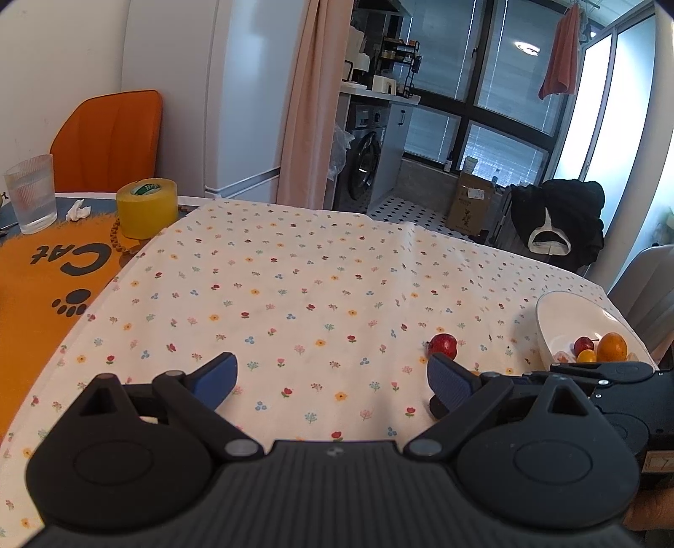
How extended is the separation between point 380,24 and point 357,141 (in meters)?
1.56

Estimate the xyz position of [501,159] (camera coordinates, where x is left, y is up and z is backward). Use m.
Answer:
(-1.466, 1.067, -2.311)

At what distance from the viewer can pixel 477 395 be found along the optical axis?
8.0 cm

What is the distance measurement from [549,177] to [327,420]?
272.8cm

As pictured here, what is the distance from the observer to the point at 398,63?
2.19m

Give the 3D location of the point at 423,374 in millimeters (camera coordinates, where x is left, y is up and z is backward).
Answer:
(-70, -72, -230)

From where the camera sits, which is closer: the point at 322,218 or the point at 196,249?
the point at 196,249

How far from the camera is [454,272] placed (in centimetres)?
35.4

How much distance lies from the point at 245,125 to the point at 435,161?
2.19 meters

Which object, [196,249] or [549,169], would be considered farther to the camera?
[549,169]

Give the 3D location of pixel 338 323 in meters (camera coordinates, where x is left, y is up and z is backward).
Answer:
(-0.004, -0.035, -0.262)

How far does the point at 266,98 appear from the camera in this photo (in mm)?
840

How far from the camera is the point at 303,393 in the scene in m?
0.20

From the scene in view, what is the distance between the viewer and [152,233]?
1.060ft

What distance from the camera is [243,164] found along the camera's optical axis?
0.89 metres

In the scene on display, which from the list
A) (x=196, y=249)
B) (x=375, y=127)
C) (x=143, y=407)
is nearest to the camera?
(x=143, y=407)

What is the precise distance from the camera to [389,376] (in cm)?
22.2

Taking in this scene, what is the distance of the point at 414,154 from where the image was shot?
8.532ft

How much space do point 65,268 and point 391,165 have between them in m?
2.47

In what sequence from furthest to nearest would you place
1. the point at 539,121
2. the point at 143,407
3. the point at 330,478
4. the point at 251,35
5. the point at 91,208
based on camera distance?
the point at 539,121 → the point at 251,35 → the point at 91,208 → the point at 143,407 → the point at 330,478

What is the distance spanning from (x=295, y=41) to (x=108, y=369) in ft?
3.50

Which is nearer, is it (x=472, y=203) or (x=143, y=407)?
(x=143, y=407)

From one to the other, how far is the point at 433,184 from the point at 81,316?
2737 millimetres
